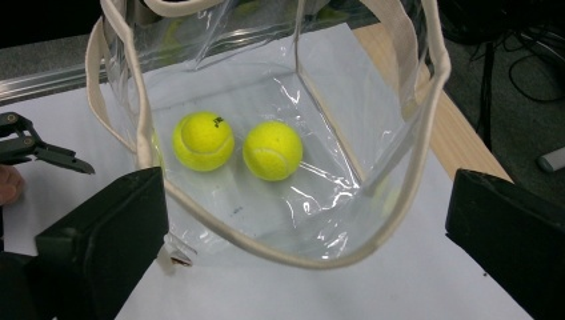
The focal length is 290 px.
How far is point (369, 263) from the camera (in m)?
0.316
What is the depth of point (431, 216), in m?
0.344
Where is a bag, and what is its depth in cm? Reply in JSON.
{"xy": [256, 60], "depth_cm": 41.8}
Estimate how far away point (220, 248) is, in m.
0.312
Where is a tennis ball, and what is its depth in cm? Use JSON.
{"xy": [203, 135], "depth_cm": 30.3}
